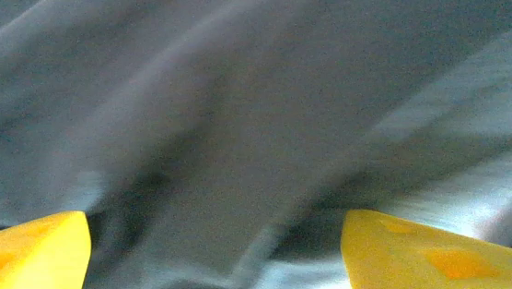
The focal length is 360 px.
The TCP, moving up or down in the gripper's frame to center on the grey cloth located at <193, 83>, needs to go 0.032 m up.
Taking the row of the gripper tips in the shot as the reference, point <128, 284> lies below it.
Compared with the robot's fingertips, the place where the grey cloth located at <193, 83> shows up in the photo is higher.
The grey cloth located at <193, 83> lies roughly 0.039 m from the fingertips.
